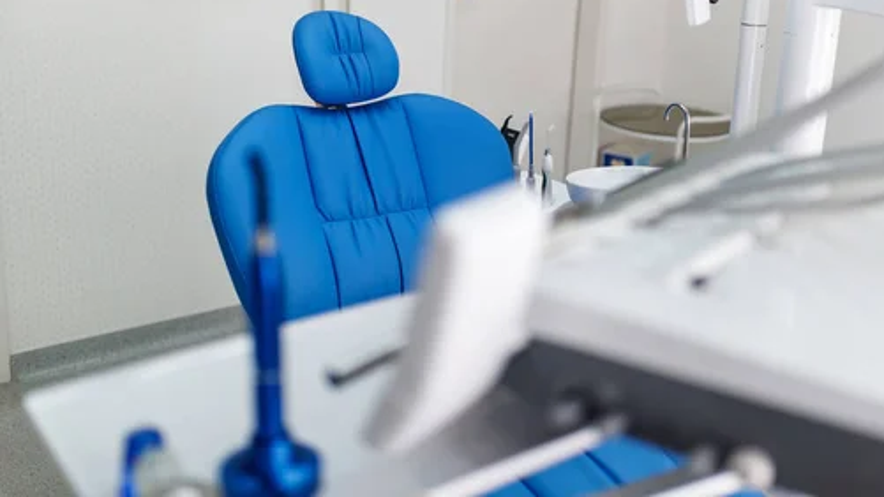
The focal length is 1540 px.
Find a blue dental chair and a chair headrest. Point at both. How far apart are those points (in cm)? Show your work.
Blue dental chair: at (373, 200), depth ≈ 305.2 cm
Chair headrest: at (344, 59), depth ≈ 301.9 cm
Offset in the image plane ≈ 28.3 cm
Depth offset = 305.2 − 301.9 = 3.3 cm
Total distance = √(offset in the image plane² + depth offset²) = √(28.3² + 3.3²) = 28.5 cm
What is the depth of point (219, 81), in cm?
411.9
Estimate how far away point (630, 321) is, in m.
1.85
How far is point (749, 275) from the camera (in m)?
1.96
